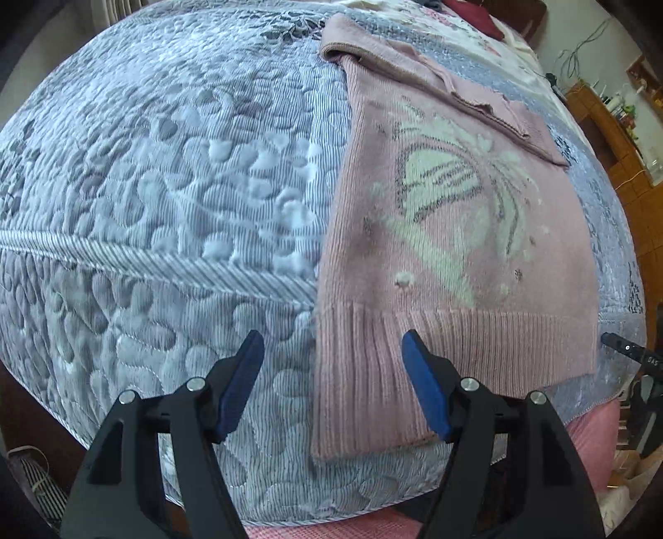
the spot at (517, 160) camera range: 0.26 m.
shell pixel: No shell in this image.
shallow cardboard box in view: No.
distance from camera to the spot at (523, 318): 0.17 m.
distance camera to the grey-blue quilted bedspread at (165, 186): 0.13 m.
